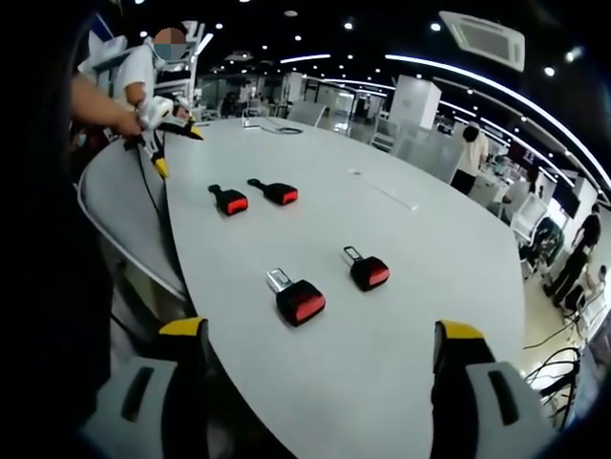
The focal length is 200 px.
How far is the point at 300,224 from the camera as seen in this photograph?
400mm

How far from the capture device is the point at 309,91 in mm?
5494

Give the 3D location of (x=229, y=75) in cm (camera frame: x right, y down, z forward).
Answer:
(-266.8, -519.2, 464.5)

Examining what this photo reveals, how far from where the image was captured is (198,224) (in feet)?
1.158

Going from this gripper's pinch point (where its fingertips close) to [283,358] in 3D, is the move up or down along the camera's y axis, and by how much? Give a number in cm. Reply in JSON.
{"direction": "down", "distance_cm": 7.8}

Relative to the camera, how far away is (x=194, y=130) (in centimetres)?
35.5

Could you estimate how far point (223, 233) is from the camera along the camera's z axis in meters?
0.344

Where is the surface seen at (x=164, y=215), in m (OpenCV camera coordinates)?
(-0.347, -0.046, 0.386)

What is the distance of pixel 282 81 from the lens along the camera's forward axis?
5552 mm

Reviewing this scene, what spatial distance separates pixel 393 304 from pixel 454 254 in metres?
0.269

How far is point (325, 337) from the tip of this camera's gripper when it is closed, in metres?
0.121

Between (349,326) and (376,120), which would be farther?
(376,120)

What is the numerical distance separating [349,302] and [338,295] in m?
0.019

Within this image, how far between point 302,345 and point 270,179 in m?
0.455

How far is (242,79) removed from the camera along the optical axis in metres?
4.971

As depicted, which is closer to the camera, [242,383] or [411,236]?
[242,383]

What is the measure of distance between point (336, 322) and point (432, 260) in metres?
0.269

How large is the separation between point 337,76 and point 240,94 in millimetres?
3488

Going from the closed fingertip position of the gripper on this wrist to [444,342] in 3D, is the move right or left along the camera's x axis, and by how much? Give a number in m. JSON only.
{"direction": "right", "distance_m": 0.060}

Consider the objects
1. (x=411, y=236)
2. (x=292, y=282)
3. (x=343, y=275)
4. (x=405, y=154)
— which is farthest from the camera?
(x=405, y=154)

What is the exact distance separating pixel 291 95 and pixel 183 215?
703.4 cm

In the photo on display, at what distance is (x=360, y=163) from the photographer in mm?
819

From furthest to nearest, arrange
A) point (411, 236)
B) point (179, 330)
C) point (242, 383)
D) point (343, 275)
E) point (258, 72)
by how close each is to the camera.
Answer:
point (258, 72)
point (411, 236)
point (343, 275)
point (242, 383)
point (179, 330)

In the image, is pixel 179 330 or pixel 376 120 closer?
pixel 179 330

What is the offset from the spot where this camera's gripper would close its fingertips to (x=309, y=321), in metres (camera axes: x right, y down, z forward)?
(-0.007, 0.048, 0.116)

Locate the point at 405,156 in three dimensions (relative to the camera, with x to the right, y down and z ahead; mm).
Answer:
(558, -470, 1054)

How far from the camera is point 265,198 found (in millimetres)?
460
